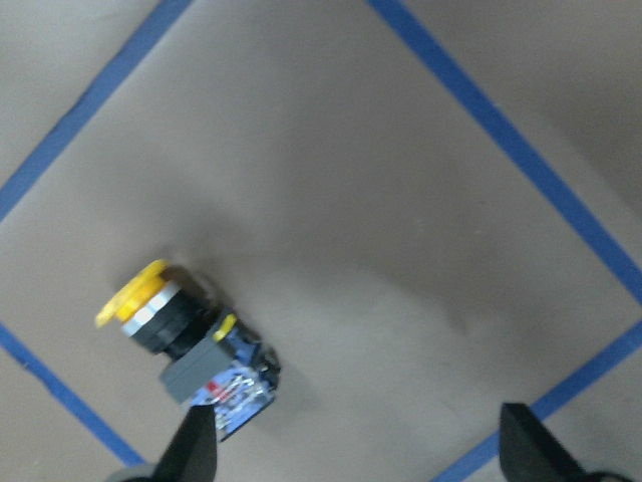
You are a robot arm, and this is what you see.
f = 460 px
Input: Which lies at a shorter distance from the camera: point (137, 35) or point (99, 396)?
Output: Point (137, 35)
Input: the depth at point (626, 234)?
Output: About 201 millimeters
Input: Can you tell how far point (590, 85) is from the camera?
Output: About 191 millimeters
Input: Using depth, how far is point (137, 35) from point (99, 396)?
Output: About 172 millimeters
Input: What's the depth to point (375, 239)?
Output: About 208 millimeters
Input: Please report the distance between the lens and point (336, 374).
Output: About 221 millimeters
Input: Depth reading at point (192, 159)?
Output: About 207 millimeters
